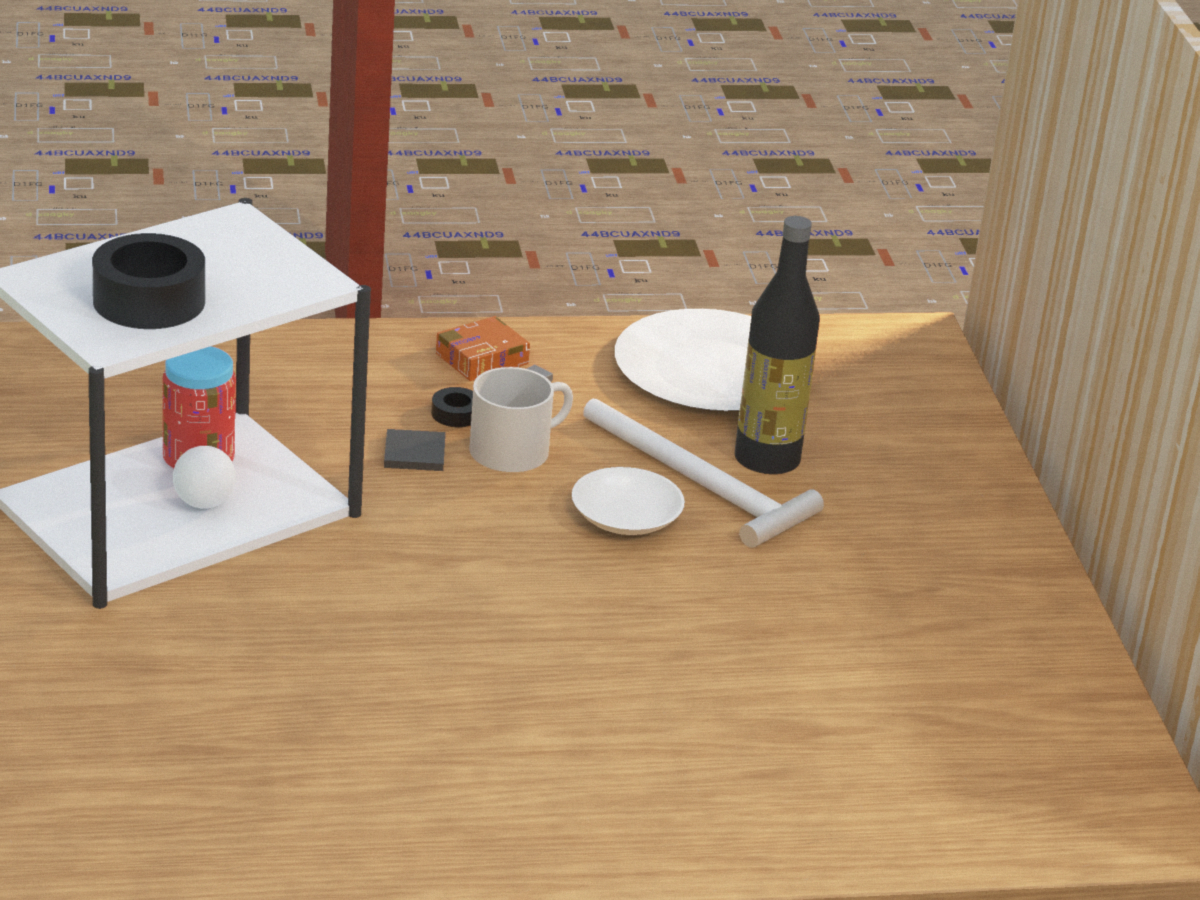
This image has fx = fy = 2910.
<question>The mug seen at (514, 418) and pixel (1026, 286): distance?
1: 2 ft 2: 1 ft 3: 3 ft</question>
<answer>1: 2 ft</answer>
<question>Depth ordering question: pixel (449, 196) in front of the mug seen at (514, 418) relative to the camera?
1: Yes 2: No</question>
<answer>2: No</answer>
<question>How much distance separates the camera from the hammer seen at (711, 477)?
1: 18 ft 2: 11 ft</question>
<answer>2: 11 ft</answer>
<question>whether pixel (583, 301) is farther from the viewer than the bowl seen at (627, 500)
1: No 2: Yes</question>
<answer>2: Yes</answer>
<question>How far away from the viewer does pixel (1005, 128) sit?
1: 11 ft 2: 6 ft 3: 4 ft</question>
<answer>1: 11 ft</answer>
